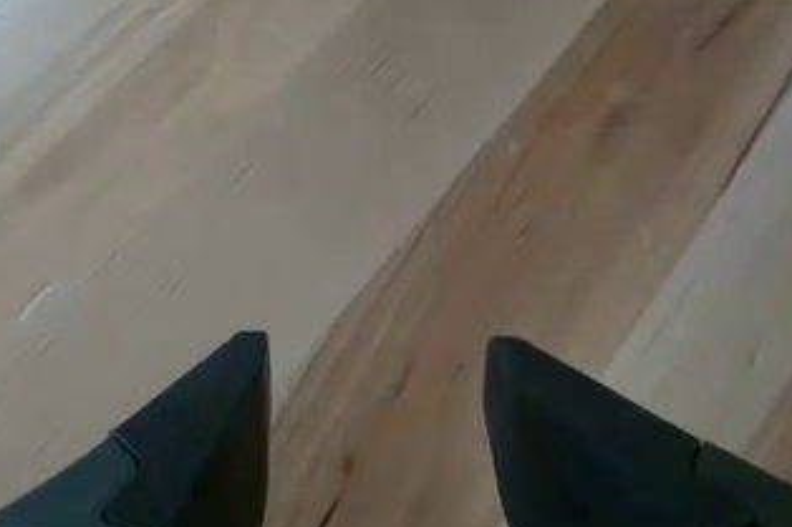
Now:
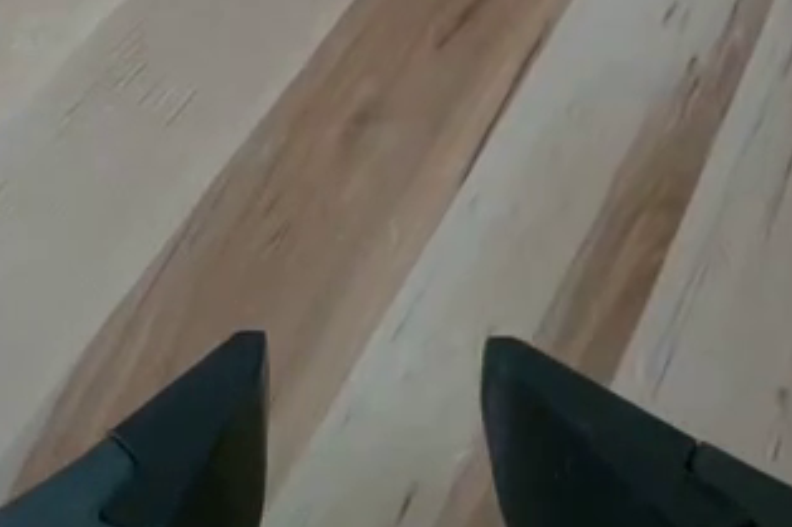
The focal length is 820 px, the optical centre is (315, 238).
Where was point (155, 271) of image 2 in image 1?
[399, 257]
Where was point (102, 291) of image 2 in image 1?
[346, 273]
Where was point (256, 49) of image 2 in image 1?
[503, 44]
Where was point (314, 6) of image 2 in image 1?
[563, 4]
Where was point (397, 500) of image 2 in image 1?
hidden
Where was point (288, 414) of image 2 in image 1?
hidden
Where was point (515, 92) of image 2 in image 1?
[781, 102]
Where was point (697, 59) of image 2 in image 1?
out of view
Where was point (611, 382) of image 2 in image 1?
out of view
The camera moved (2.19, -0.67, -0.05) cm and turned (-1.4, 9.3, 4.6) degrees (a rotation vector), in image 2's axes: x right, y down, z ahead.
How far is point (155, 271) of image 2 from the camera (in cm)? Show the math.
Same point in image 1: (399, 257)
Lens distortion: small
Without the rotation = (399, 257) rotated by (1.4, -9.3, -4.6) degrees = (266, 235)
Shift in x = 266 − 155 = 111 px
Pixels from centre = 266 − 315 = -49 px
Depth = (focal length × move right − pixels from centre × move ahead) / shift = (820 × 2.19 − (-49) × (-0.05)) / 111 = (1795.8 − 2.45) / 111 = 1793.35 / 111 = 16.2 cm
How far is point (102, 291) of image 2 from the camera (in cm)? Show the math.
Same point in image 1: (346, 273)
Lens distortion: small
Without the rotation = (346, 273) rotated by (1.4, -9.3, -4.6) degrees = (214, 256)
Shift in x = 214 − 102 = 112 px
Pixels from centre = 214 − 315 = -101 px
Depth = (focal length × move right − pixels from centre × move ahead) / shift = (820 × 2.19 − (-101) × (-0.05)) / 112 = (1795.8 − 5.05) / 112 = 1790.75 / 112 = 16.0 cm
